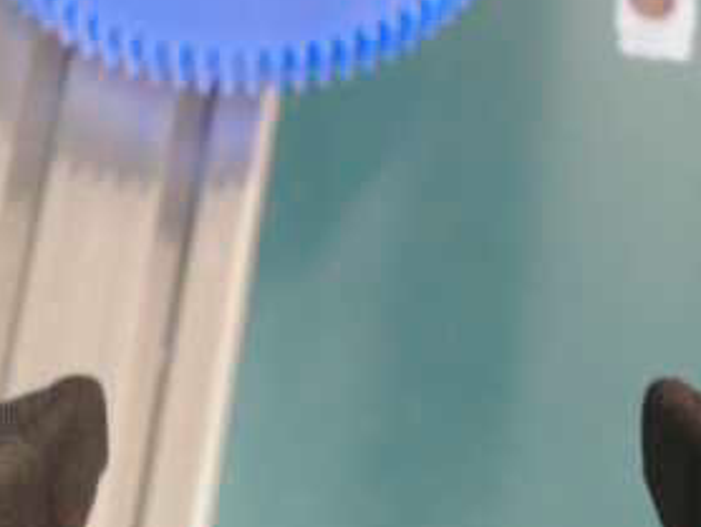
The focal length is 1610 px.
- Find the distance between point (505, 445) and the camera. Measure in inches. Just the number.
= 13.3
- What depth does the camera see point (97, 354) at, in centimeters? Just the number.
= 32.5
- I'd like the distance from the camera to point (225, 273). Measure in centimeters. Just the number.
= 32.8
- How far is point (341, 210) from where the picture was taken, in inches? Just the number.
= 13.9
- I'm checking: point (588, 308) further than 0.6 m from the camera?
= no
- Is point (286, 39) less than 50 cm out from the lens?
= yes
